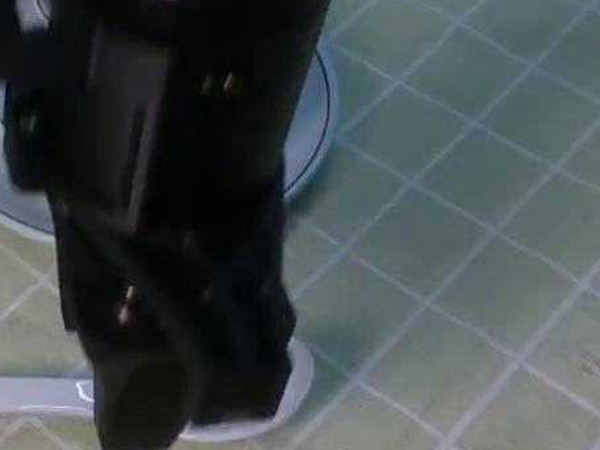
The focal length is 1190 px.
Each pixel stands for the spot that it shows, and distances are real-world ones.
(1) how far between point (255, 267) and point (517, 165)
Solution: 11 inches
(2) Which of point (517, 165) and point (236, 324) is the camera farther from?
Solution: Point (517, 165)
(3) Estimate how far from the lens point (425, 128) is.
Solution: 22 inches
(4) Estimate the depth separation of point (342, 167) relative to point (255, 215).
Solution: 9 inches
(5) What's the camera's distance to point (255, 267)?
Solution: 11 inches
